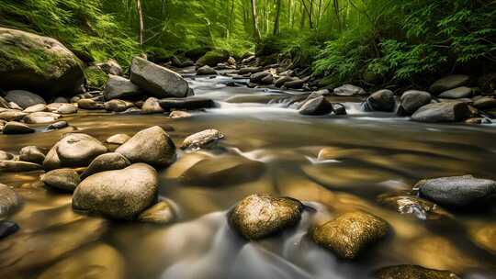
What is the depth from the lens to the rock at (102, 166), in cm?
231.4
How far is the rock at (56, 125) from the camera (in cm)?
424.2
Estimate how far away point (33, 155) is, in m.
2.734
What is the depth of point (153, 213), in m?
1.971
